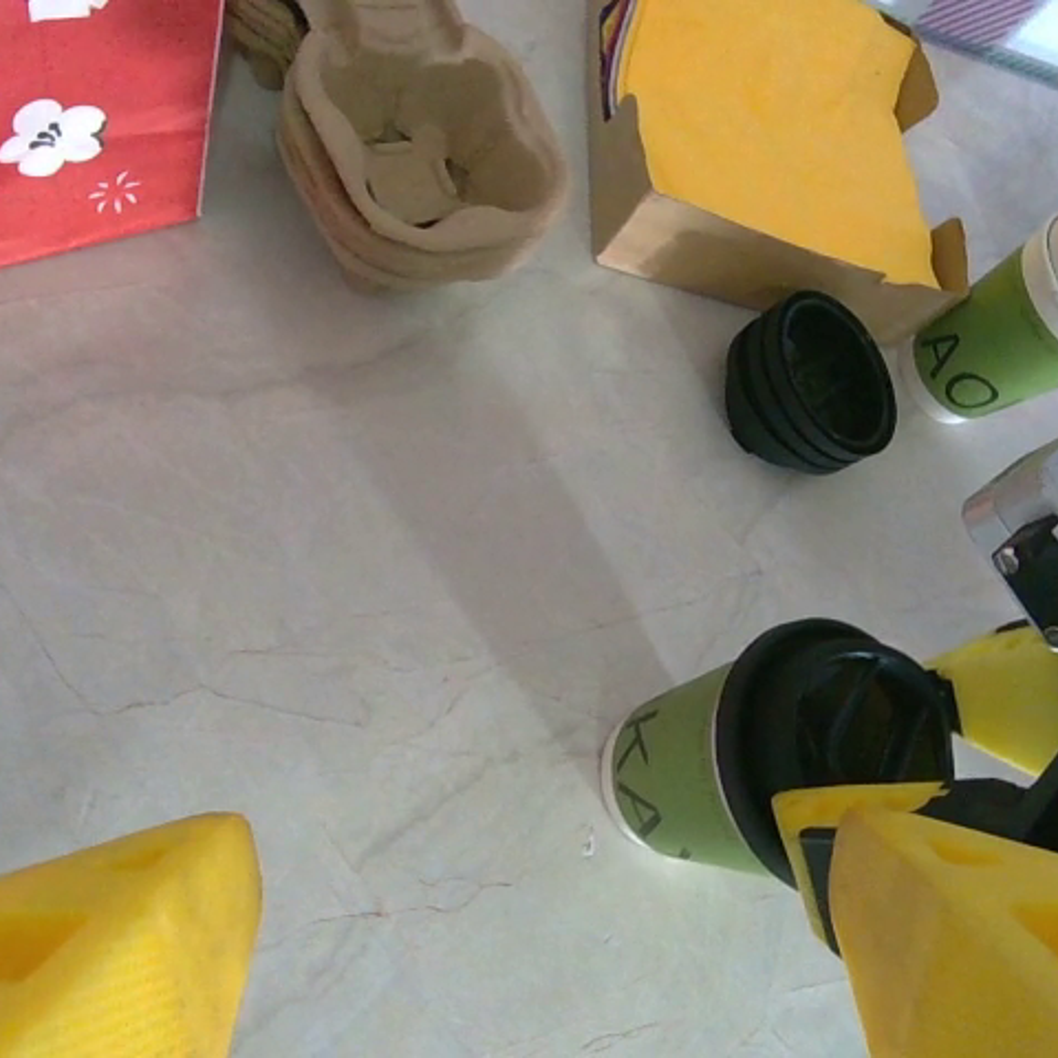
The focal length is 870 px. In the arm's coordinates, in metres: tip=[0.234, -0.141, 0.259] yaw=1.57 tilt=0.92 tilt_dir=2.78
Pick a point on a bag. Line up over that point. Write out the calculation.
Bag: pixel (23, 131)
Going straight down, the gripper lands at: (237, 876)
Gap right in the picture ≈ -0.104 m
Gap up in the picture ≈ 0.221 m
Picture right, in the arm's axes = (cos(yaw), sin(yaw)) = (cos(1.57), sin(1.57)) = (0.001, 1.000)
Picture up, in the arm's axes = (-sin(yaw), cos(yaw)) = (-1.000, 0.001)
Move = gap right × picture right + gap up × picture up = -0.104 × (0.001, 1.000) + 0.221 × (-1.000, 0.001) = (-0.221, -0.104) m
Target = tip + move = (0.234, -0.141) + (-0.221, -0.104) = (0.013, -0.245) m
Distance to move = √((-0.221)² + (-0.104)²) = 0.244 m
Lined up before the move (within 0.02 m)? 0.244 ≥ 0.02, so no
